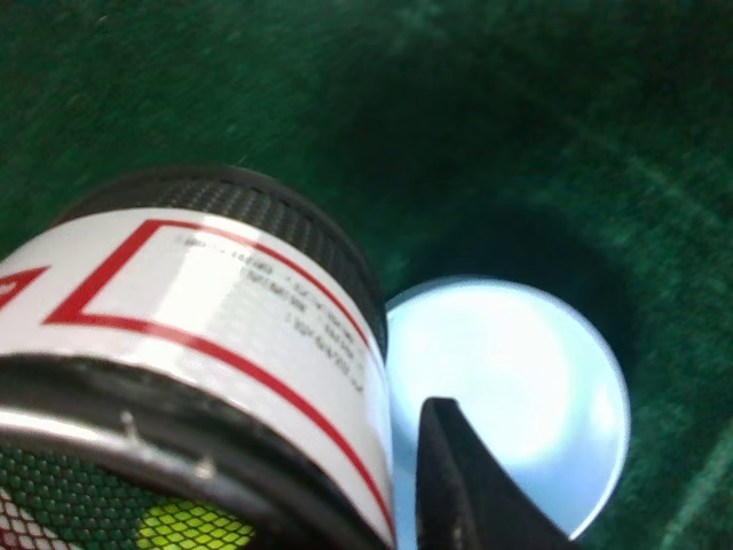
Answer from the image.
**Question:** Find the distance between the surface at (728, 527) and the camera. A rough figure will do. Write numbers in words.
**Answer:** thirty-three centimetres

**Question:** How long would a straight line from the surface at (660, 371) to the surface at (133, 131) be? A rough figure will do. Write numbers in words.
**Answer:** twenty-five centimetres

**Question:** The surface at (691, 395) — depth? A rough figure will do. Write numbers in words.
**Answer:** thirty-two centimetres

